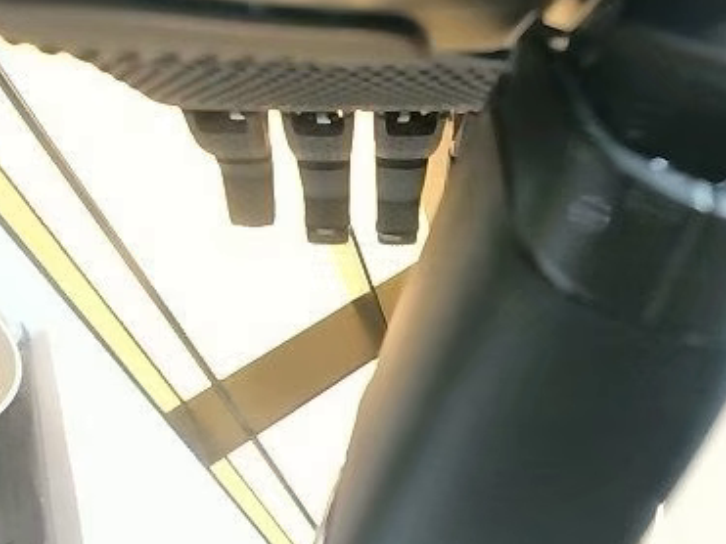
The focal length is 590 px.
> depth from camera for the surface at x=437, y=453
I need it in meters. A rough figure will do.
The depth is 0.06 m.
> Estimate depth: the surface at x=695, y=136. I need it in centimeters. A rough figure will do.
Estimated at 5 cm.
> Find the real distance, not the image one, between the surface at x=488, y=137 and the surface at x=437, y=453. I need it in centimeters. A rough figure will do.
About 3 cm.
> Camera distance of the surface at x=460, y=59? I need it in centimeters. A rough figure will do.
Its depth is about 6 cm.
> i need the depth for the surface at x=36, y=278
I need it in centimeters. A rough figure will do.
About 57 cm from the camera.
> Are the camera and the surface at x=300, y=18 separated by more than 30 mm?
yes
